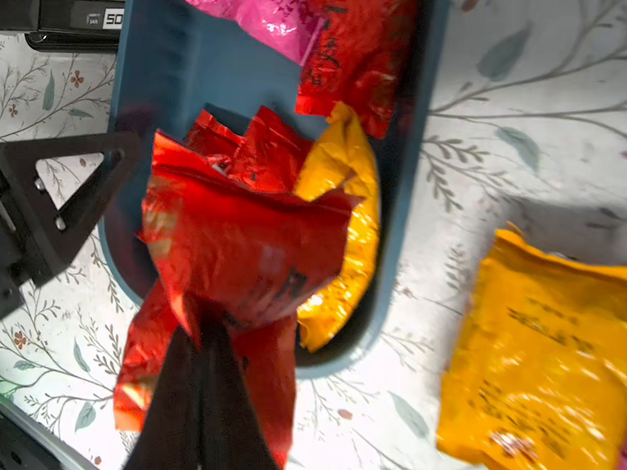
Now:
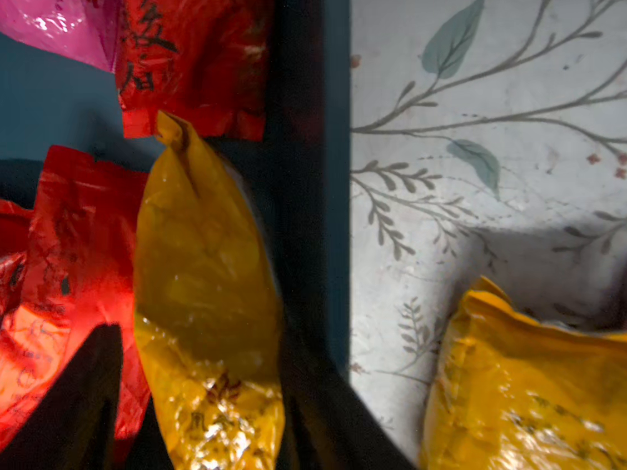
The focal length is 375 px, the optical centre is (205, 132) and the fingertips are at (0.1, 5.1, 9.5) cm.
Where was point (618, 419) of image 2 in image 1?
[590, 317]
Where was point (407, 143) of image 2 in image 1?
[462, 125]
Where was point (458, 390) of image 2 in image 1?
[476, 298]
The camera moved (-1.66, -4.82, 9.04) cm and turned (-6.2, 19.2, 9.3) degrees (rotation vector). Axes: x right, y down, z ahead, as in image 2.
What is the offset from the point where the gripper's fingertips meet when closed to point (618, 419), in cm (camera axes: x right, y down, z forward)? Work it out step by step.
Match in image 1: (590, 317)
Lens distortion: small
Without the rotation = (590, 317) rotated by (6.2, -19.2, -9.3) degrees = (400, 195)
Parallax in y = 195 - 419 = -224 px
Pixels from centre = 195 - 132 = 63 px
Depth = (focal length × move down - pixels from centre × move ahead) / parallax = (375 × (-4.82) - 63 × 9.04) / (-224) = (-1807.5 - 569.52) / (-224) = -2377.02 / (-224) = 10.6 cm
Right of the camera ≈ 11.7 cm
Down from the camera ≈ 7.6 cm
From the fingertips = (right, down, depth) - fingertips = (11.7, 7.6, 10.6) - (0.1, 5.1, 9.5) = (11.6, 2.5, 1.1) cm
Between the fingers? no
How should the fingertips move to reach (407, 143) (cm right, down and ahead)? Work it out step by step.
Match in image 1: (462, 125)
Lens distortion: small
Without the rotation = (462, 125) rotated by (6.2, -19.2, -9.3) degrees = (303, 61)
Parallax in x = 303 - 407 = -104 px
Pixels from centre = 303 - 205 = 98 px
Depth = (focal length × move right - pixels from centre × move ahead) / parallax = (375 × (-1.66) - 98 × 9.04) / (-104) = (-622.5 - 885.92) / (-104) = -1508.42 / (-104) = 14.5 cm
Right of the camera = (x - centre x) × depth / focal length = (407 - 205) × 14.5 / 375 = 7.8 cm
Down from the camera = (y - centre y) × depth / focal length = (143 - 132) × 14.5 / 375 = 0.4 cm
From the fingertips = (right, down, depth) - fingertips = (7.8, 0.4, 14.5) - (0.1, 5.1, 9.5) = (7.7, -4.7, 5.0) cm
Between the fingers? no
